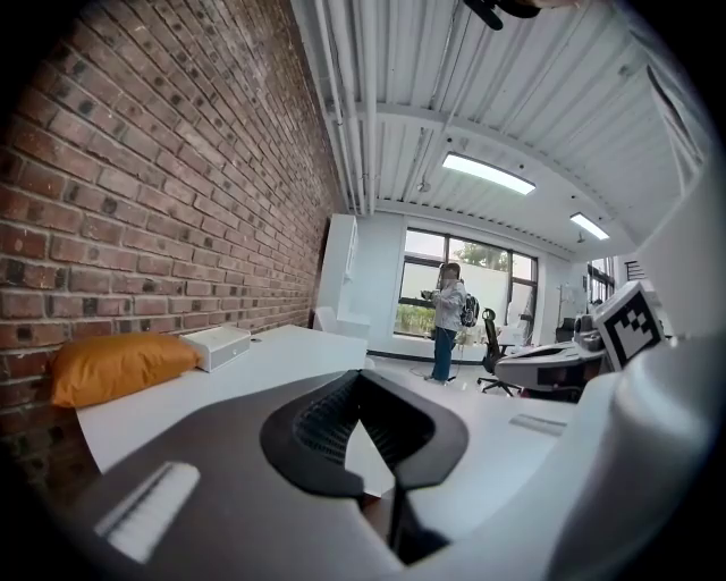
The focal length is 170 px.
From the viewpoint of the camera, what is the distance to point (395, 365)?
2.633 metres

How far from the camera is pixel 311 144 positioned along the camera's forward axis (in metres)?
1.078

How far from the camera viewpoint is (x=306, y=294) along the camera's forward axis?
1.643 meters

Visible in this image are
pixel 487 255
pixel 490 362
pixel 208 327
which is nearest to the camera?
pixel 208 327

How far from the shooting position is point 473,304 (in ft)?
6.235

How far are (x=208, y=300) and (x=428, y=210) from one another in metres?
3.526

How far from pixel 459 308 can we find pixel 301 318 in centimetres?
181.1

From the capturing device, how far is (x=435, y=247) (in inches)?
133.21

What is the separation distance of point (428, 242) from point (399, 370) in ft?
8.444

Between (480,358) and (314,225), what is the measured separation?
3.795 metres

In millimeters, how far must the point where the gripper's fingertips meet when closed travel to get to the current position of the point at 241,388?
466

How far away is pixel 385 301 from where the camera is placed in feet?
10.153

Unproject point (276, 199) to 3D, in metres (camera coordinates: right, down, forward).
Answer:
(-0.468, -0.511, 0.857)

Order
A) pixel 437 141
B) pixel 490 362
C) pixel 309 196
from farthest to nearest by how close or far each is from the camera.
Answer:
pixel 490 362, pixel 437 141, pixel 309 196

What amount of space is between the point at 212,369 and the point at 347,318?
1.575 m

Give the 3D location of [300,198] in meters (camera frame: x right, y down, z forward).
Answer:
(-0.427, -0.665, 1.134)

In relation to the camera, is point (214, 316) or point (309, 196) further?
point (309, 196)

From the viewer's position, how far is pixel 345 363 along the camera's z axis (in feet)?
2.294

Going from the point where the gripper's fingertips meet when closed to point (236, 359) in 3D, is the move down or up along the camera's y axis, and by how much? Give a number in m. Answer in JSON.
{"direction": "down", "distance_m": 0.202}

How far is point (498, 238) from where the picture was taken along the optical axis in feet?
10.198

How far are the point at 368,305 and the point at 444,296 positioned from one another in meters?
1.444

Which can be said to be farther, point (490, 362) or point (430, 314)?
point (430, 314)

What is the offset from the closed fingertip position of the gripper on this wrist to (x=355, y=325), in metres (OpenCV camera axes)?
(-0.037, 0.326, 1.630)

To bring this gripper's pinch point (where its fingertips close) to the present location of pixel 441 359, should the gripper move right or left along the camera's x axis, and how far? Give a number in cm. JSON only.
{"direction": "right", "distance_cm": 107.2}

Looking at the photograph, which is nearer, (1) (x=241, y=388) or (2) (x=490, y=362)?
(1) (x=241, y=388)

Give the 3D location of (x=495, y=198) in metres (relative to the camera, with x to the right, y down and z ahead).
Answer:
(2.303, -1.527, 2.226)

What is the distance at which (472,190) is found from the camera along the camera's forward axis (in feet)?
7.342
